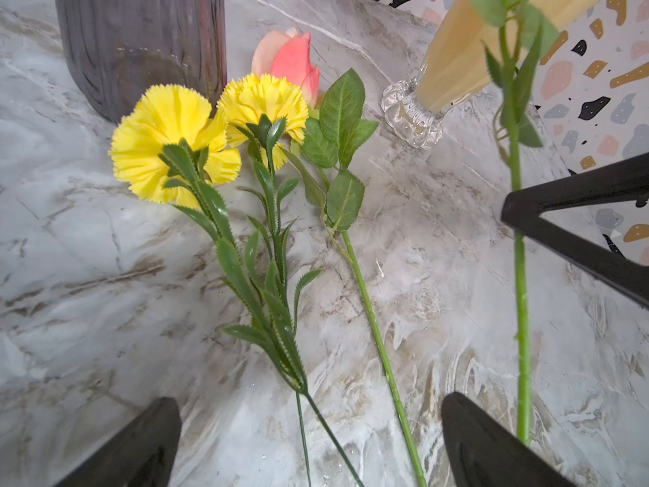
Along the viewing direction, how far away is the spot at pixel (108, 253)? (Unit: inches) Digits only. 6.5
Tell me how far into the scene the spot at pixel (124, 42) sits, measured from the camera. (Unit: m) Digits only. 0.154
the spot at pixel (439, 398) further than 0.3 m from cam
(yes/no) No.
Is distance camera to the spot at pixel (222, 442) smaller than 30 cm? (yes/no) Yes.
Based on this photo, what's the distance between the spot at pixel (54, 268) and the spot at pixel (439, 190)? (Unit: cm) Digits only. 35.4
